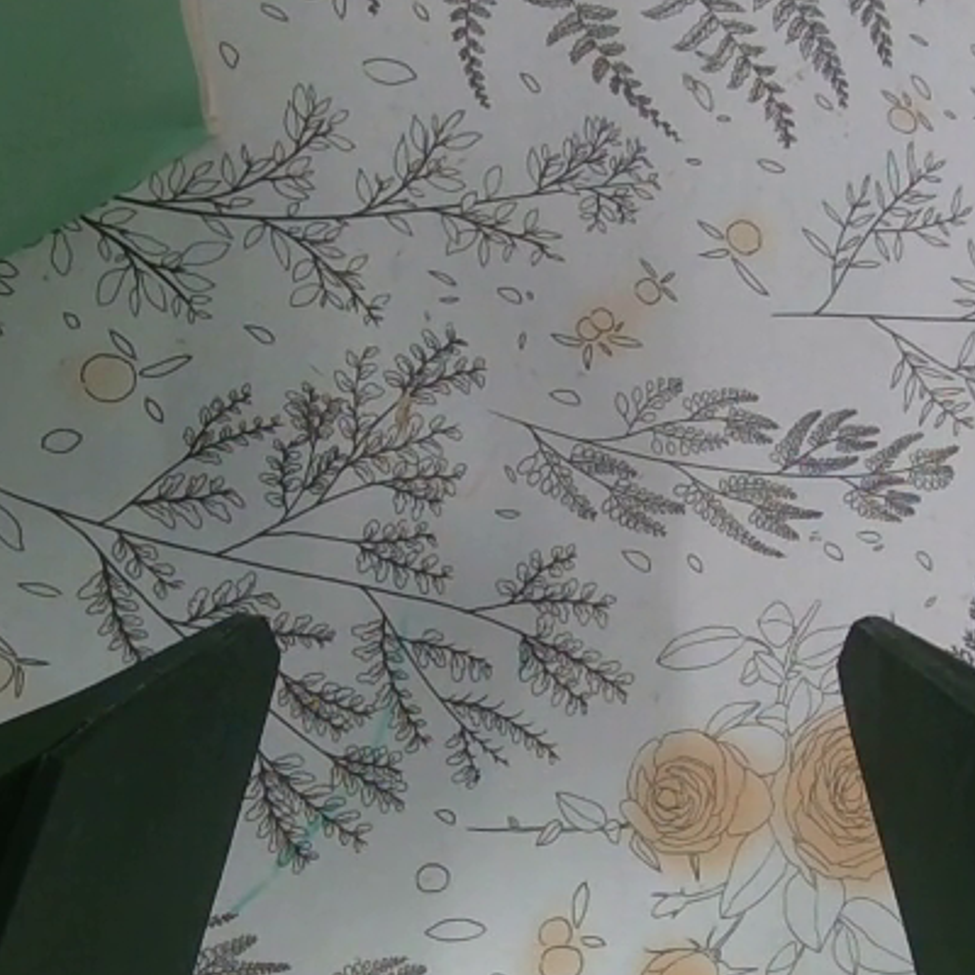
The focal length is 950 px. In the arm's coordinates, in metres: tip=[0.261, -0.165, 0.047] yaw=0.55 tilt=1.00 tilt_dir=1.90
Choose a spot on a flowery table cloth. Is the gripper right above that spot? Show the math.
Flowery table cloth: pixel (634, 303)
Spot straight below the gripper: (490, 633)
Offset right in the image ≈ 0.031 m
Offset up in the image ≈ 0.069 m
Image right, in the arm's axes = (cos(yaw), sin(yaw)) = (cos(0.55), sin(0.55)) = (0.853, 0.523)
Image up, in the arm's axes = (-sin(yaw), cos(yaw)) = (-0.523, 0.853)
Move = offset right × image right + offset up × image up = 0.031 × (0.853, 0.523) + 0.069 × (-0.523, 0.853) = (-0.010, 0.075) m
Goal = tip + move = (0.261, -0.165) + (-0.010, 0.075) = (0.251, -0.090) m
Length of the move = √((-0.010)² + 0.075²) = 0.076 m
Lined up (within 0.02 m)? 0.076 ≥ 0.02, so no
